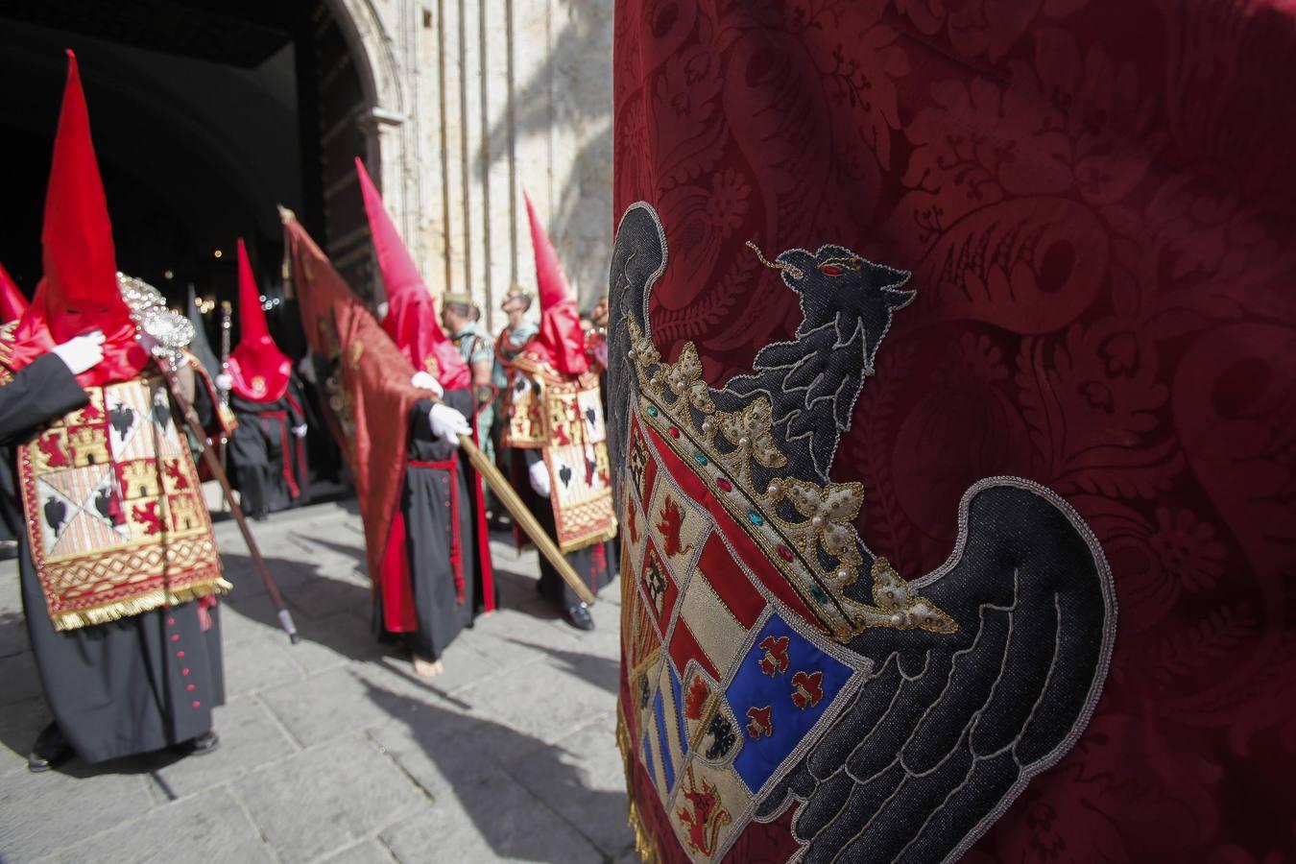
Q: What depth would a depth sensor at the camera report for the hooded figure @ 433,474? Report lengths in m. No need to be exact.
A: 3.5
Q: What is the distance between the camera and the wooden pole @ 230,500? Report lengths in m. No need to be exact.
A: 3.0
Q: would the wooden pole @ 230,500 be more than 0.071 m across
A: Nope.
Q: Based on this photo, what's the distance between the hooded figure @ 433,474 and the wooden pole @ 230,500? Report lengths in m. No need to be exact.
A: 0.8
